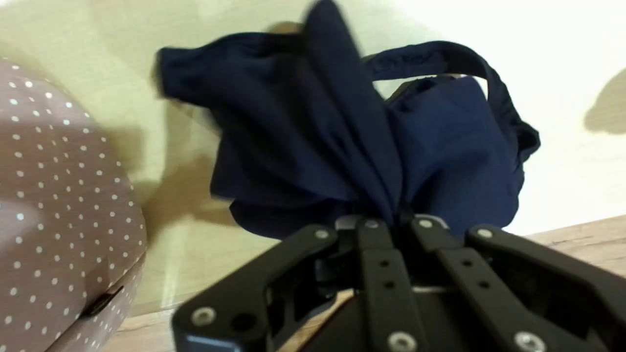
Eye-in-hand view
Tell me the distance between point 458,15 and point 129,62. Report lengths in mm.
311 mm

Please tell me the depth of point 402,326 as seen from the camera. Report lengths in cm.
7.2 cm

